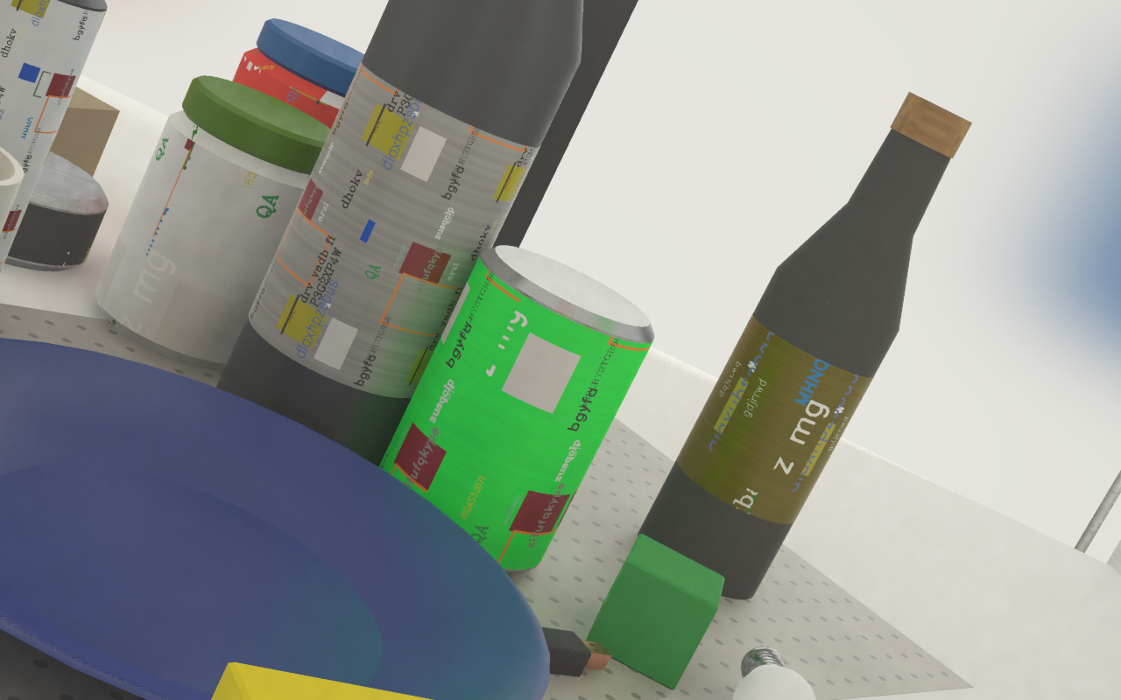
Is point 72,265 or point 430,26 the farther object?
point 72,265

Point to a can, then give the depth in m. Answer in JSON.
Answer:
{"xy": [518, 400], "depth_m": 0.603}

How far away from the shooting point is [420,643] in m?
0.526

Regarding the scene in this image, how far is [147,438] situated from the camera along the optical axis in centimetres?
57.2

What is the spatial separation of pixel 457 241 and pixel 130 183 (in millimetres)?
361

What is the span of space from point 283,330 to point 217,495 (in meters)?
0.083

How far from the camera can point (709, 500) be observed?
71.9 cm

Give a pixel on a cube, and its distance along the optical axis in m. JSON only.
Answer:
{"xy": [657, 611], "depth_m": 0.600}

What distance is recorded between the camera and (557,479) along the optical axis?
620 mm

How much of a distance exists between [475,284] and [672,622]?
0.144 metres

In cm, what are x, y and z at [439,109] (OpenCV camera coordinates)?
(-4.4, -8.8, 59.9)

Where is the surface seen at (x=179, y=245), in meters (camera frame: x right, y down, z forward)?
(-0.154, -0.042, 0.667)

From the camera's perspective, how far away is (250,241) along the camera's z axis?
671 millimetres

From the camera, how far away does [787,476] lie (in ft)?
2.344

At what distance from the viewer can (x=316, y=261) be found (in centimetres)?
61.9

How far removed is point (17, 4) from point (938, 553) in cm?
63.0

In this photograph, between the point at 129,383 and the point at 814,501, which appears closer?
the point at 129,383

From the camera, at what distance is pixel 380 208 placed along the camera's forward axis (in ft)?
1.997

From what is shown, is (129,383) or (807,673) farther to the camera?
(807,673)
